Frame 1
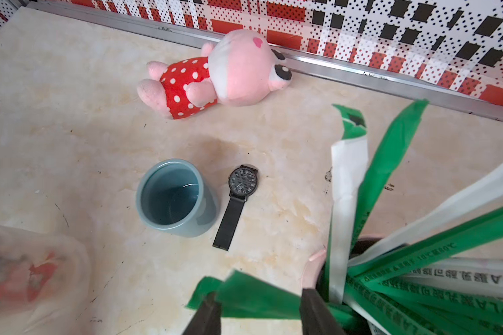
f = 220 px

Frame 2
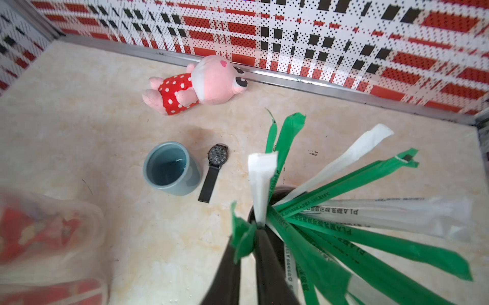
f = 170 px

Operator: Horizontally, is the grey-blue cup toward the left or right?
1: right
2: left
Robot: 2
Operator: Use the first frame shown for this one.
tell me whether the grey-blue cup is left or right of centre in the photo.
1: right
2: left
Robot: 2
